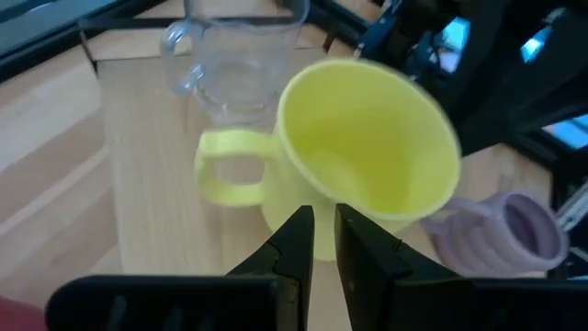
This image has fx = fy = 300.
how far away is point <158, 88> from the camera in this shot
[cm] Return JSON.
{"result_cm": 23.0}
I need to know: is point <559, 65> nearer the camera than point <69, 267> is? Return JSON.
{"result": true}
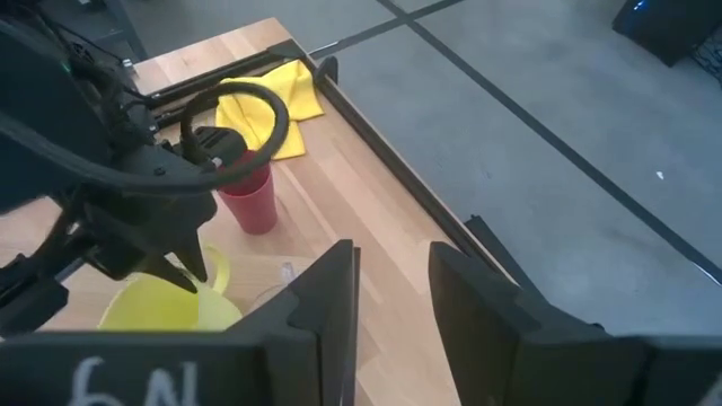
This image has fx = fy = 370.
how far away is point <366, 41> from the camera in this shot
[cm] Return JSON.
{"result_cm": 236.3}
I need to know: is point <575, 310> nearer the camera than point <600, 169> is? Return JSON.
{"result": true}
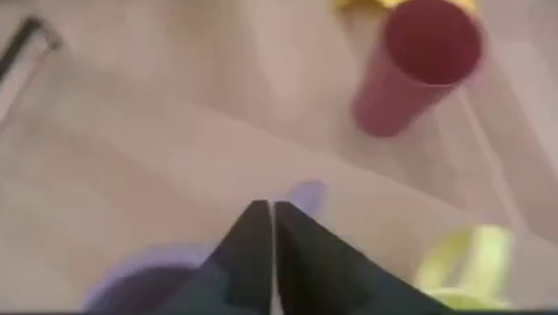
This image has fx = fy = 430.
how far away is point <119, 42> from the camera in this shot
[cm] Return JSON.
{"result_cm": 45.8}
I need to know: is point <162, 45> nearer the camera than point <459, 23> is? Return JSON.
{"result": false}
